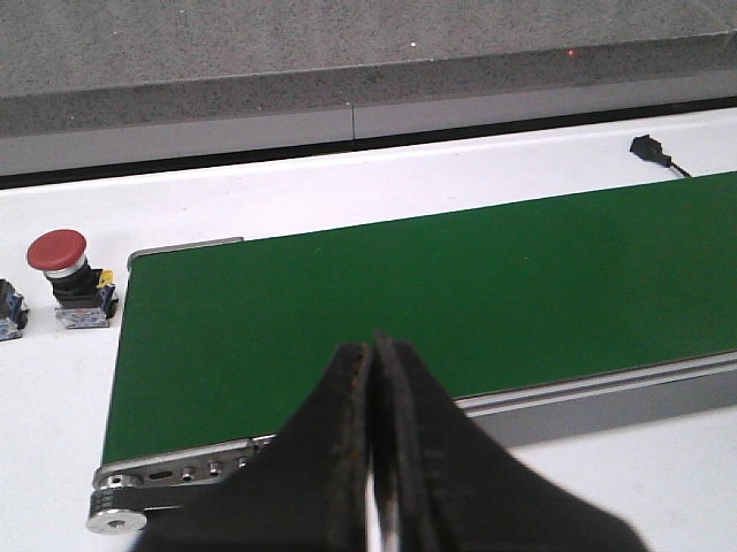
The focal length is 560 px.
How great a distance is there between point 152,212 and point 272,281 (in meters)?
0.213

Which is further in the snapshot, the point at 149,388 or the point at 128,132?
the point at 128,132

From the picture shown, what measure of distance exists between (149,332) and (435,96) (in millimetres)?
354

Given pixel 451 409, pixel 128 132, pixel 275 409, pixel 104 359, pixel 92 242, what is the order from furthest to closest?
pixel 128 132 > pixel 92 242 > pixel 104 359 > pixel 275 409 > pixel 451 409

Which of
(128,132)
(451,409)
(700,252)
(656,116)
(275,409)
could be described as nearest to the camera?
(451,409)

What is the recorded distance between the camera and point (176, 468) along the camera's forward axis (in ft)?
0.964

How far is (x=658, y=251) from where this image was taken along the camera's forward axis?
0.386 m

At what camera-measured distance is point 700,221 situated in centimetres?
40.6

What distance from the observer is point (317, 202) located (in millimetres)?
535

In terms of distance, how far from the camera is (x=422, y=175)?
0.561 m

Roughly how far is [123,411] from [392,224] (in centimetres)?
21.0

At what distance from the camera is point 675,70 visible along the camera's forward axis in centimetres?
57.8

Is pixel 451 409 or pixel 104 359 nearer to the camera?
pixel 451 409

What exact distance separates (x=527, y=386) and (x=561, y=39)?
14.70 inches

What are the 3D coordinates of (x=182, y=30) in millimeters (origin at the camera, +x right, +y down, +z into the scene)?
(-188, -222, 573)

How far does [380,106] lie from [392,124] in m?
0.029

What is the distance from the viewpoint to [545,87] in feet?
1.887

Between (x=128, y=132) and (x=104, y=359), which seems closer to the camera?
(x=104, y=359)

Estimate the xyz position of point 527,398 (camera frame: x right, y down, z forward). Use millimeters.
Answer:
(90, 84, 322)

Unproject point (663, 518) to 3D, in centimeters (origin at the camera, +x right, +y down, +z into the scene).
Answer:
(16.9, 15.4, 32.7)

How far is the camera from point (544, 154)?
0.581m

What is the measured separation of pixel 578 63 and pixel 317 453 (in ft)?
1.847

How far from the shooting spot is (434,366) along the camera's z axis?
12.94 inches
